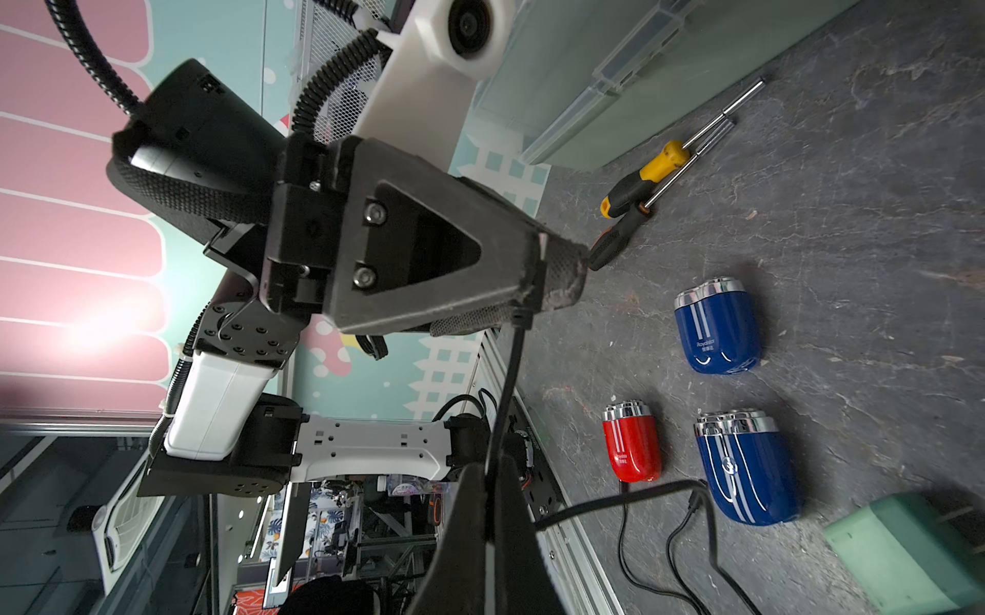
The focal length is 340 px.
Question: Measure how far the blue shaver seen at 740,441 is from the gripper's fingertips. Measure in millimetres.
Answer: 236

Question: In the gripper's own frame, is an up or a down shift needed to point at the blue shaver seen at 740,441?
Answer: down

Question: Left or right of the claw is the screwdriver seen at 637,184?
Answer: right

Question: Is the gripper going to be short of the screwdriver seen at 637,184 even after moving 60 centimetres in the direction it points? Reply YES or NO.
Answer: NO

